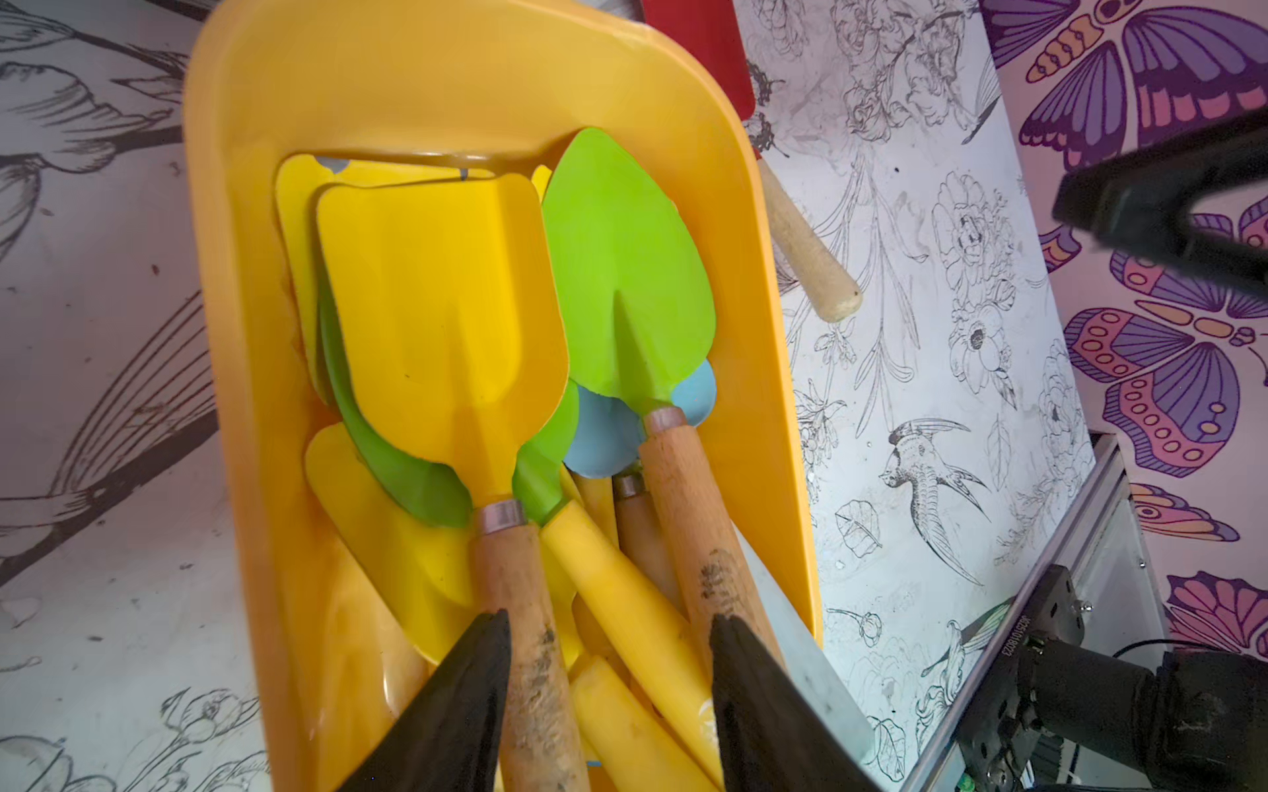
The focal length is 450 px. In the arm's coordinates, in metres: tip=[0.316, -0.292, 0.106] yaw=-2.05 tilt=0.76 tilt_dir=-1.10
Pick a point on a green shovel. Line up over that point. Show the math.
Green shovel: at (625, 274)
Where the gripper would land: (550, 590)
Offset right in the picture ≈ 0.036 m
Offset up in the picture ≈ 0.101 m
Picture right, in the arm's axes = (cos(yaw), sin(yaw)) = (cos(-2.05), sin(-2.05)) = (-0.461, -0.887)
Picture up, in the arm's axes = (-sin(yaw), cos(yaw)) = (0.887, -0.461)
Move = offset right × picture right + offset up × picture up = 0.036 × (-0.461, -0.887) + 0.101 × (0.887, -0.461) = (0.073, -0.078) m
New position = tip + move = (0.316, -0.292) + (0.073, -0.078) = (0.389, -0.370) m
Length of the move = √(0.073² + (-0.078)²) = 0.107 m
Lined up before moving (within 0.02 m)? 0.107 ≥ 0.02, so no
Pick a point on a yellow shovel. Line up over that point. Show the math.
Yellow shovel: at (440, 322)
Where the gripper would land: (550, 590)
Offset right in the picture ≈ -0.030 m
Offset up in the picture ≈ 0.077 m
Picture right, in the arm's axes = (cos(yaw), sin(yaw)) = (cos(-2.05), sin(-2.05)) = (-0.461, -0.887)
Picture up, in the arm's axes = (-sin(yaw), cos(yaw)) = (0.887, -0.461)
Move = offset right × picture right + offset up × picture up = -0.030 × (-0.461, -0.887) + 0.077 × (0.887, -0.461) = (0.082, -0.009) m
New position = tip + move = (0.316, -0.292) + (0.082, -0.009) = (0.398, -0.301) m
Length of the move = √(0.082² + (-0.009)²) = 0.082 m
Lined up before moving (within 0.02 m)? 0.082 ≥ 0.02, so no
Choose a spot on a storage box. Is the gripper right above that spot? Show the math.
Storage box: at (411, 74)
Where the gripper would land: (550, 590)
Offset right in the picture ≈ -0.043 m
Offset up in the picture ≈ 0.143 m
Picture right, in the arm's axes = (cos(yaw), sin(yaw)) = (cos(-2.05), sin(-2.05)) = (-0.461, -0.887)
Picture up, in the arm's axes = (-sin(yaw), cos(yaw)) = (0.887, -0.461)
Move = offset right × picture right + offset up × picture up = -0.043 × (-0.461, -0.887) + 0.143 × (0.887, -0.461) = (0.147, -0.028) m
New position = tip + move = (0.316, -0.292) + (0.147, -0.028) = (0.463, -0.320) m
Length of the move = √(0.147² + (-0.028)²) = 0.150 m
Lined up (within 0.02 m)? 0.150 ≥ 0.02, so no
